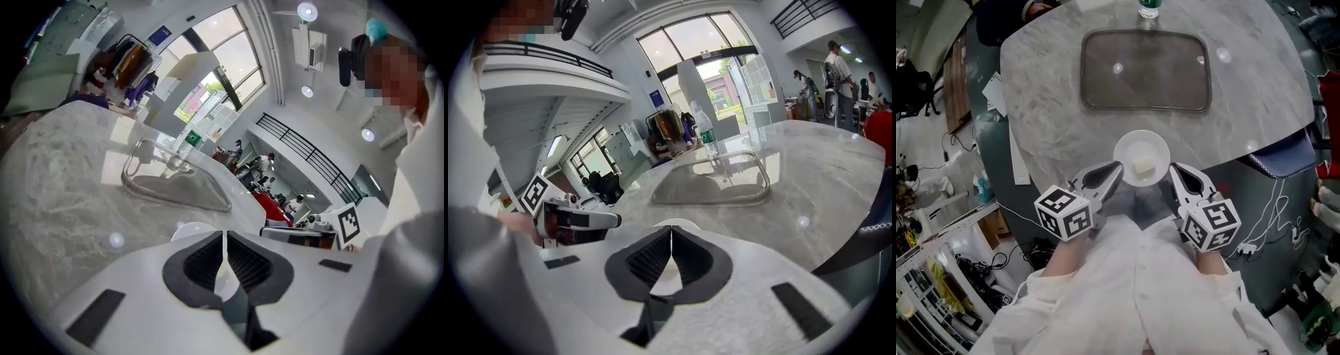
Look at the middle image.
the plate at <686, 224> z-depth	21.1 cm
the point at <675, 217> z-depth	25.4 cm
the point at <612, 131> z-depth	325.0 cm
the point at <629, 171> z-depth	334.7 cm
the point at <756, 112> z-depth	195.0 cm
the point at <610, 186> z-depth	212.2 cm
